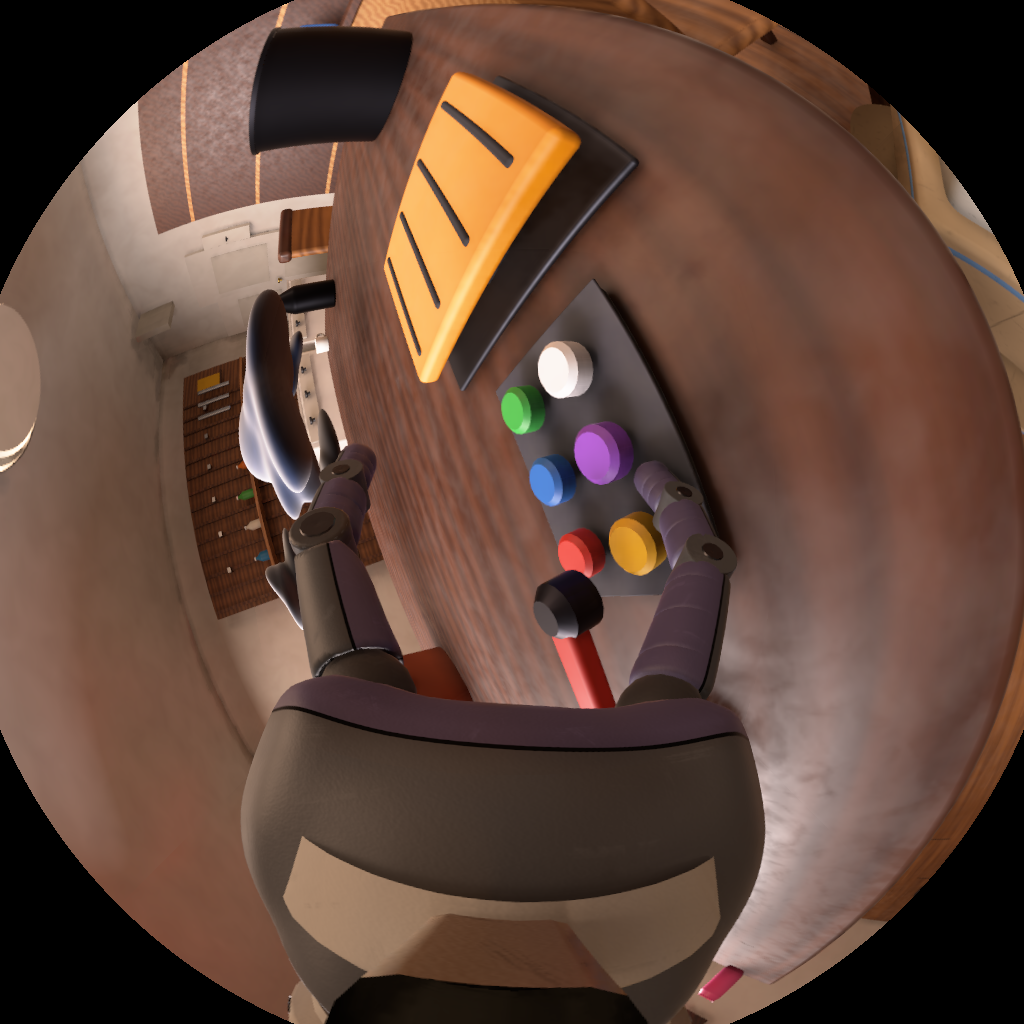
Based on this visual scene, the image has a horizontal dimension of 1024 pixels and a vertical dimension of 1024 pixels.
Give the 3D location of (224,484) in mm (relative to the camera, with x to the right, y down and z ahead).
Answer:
(-3058, -292, 2639)

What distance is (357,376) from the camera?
731mm

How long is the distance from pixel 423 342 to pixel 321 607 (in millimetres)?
225

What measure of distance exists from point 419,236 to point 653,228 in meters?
0.175

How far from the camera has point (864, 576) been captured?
2.85 inches

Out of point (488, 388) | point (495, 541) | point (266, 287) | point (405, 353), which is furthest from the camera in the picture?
point (266, 287)

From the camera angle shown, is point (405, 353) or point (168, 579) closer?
point (405, 353)

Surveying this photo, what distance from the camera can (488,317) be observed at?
0.210 metres

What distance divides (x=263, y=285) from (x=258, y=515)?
2.857 meters

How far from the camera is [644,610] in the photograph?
18.2cm

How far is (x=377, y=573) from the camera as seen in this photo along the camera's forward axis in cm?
351.5

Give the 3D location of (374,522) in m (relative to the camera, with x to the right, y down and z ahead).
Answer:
(-0.521, 0.040, 1.198)

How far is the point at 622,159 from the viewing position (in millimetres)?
84

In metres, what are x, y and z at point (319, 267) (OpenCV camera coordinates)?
(-2.368, -3.008, 2.869)

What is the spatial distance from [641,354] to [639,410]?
26 mm

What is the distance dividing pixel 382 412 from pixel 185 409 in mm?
4161

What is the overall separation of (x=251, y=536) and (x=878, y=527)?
3.849 m

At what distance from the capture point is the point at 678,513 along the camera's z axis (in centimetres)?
10.3

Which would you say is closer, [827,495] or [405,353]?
[827,495]

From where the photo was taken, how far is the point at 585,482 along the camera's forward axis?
18.0 centimetres

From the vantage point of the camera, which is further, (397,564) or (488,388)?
(397,564)

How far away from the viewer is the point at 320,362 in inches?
80.57

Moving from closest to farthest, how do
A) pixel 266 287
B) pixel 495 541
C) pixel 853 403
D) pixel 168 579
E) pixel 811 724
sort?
1. pixel 853 403
2. pixel 811 724
3. pixel 495 541
4. pixel 168 579
5. pixel 266 287
